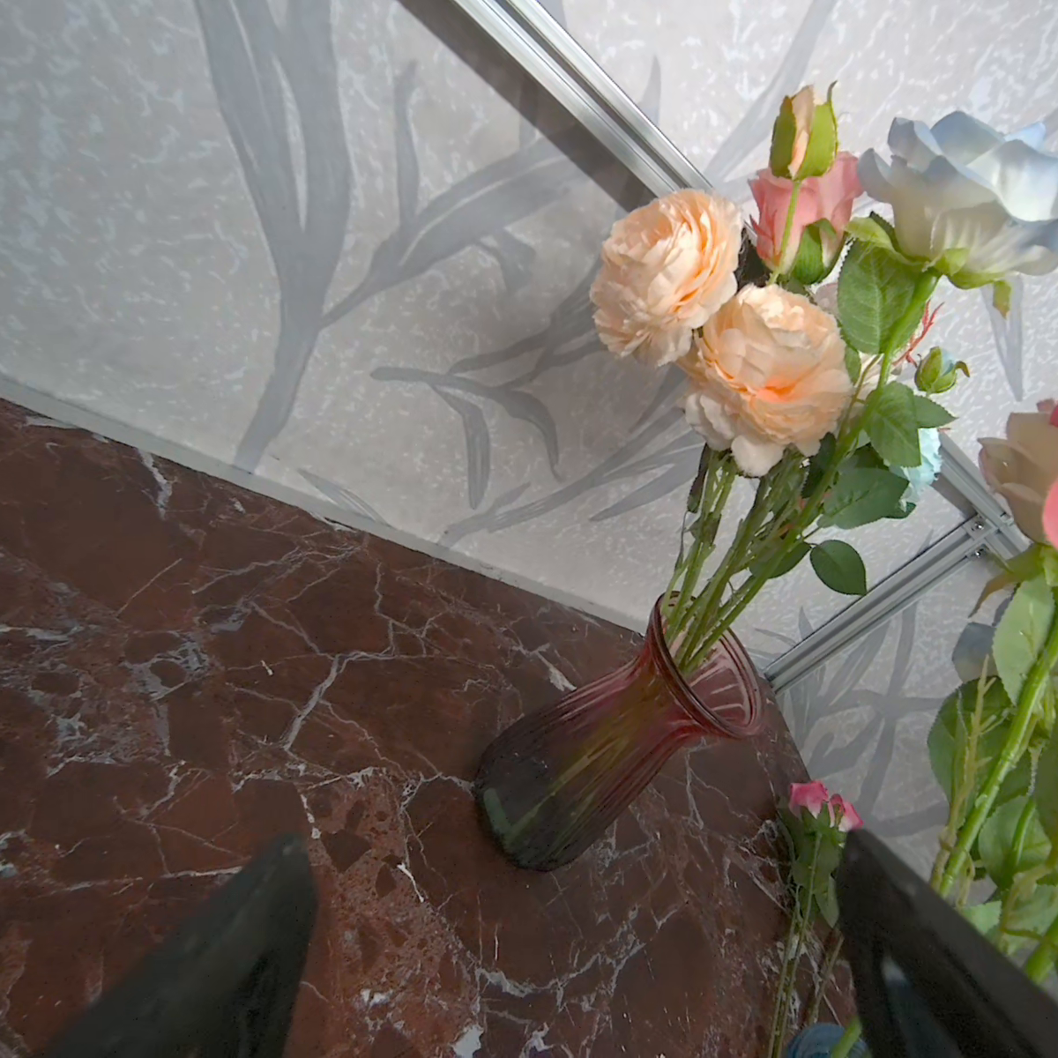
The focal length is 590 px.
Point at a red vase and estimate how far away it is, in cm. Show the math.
Position in the image: (610, 741)
Opposite edges: (482, 822), (741, 644)
Apparent span = sqrt((741 - 482)^2 + (822 - 644)^2) = 314 px
Real span: about 22.7 cm
Depth = focal length * real span / apparent span = 590 * 22.7 / 314 = 42.7 cm
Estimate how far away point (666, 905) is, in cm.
52.1
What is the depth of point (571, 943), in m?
0.440
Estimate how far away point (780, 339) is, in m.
0.244
